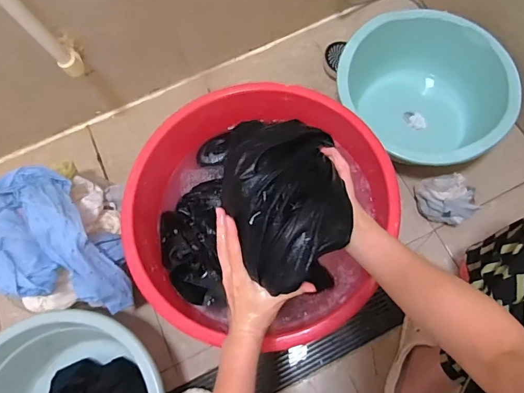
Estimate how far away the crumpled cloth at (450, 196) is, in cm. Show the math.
Endpoints: (414, 198), (475, 198)
Physical span ≈ 13.3 cm
Span in pixels = 475 − 414 = 61 px
Focal length ≈ 390 px
Distance from the camera = focal length × physical span ÷ span in pixels = 390 × 13.3 ÷ 61 = 85.0 cm
